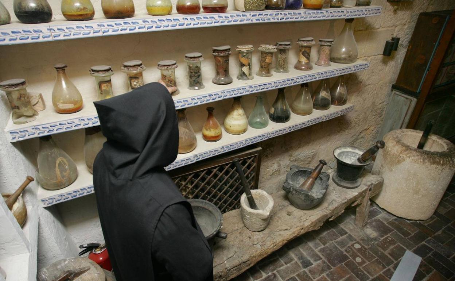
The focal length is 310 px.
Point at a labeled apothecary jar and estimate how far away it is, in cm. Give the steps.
Location: (221, 64)
Edges: (221, 46), (222, 84)
Size in the image = sqrt((222 - 221)**2 + (84 - 46)**2) = 38 px
Real size ~ 21.8 cm
Distance from the camera = focal length * real size / size in the image = 310 * 21.8 / 38 = 177.8 cm
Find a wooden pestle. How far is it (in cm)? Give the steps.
Location: (18, 192)
Edges: (7, 207), (31, 176)
Size in the image = sqrt((31 - 7)**2 + (207 - 176)**2) = 39 px
Real size ~ 16.7 cm
Distance from the camera = focal length * real size / size in the image = 310 * 16.7 / 39 = 132.7 cm
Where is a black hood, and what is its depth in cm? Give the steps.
Location: (138, 130)
Edges: (127, 178), (150, 83)
Size in the image = sqrt((150 - 127)**2 + (178 - 83)**2) = 98 px
Real size ~ 33.5 cm
Distance from the camera = focal length * real size / size in the image = 310 * 33.5 / 98 = 106.0 cm
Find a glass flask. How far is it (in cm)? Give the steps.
Location: (54, 165)
Edges: (43, 137), (62, 187)
Size in the image = sqrt((62 - 43)**2 + (187 - 137)**2) = 53 px
Real size ~ 27.1 cm
Distance from the camera = focal length * real size / size in the image = 310 * 27.1 / 53 = 158.5 cm
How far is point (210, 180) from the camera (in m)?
2.056
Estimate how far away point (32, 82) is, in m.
1.488
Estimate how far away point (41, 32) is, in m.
1.229
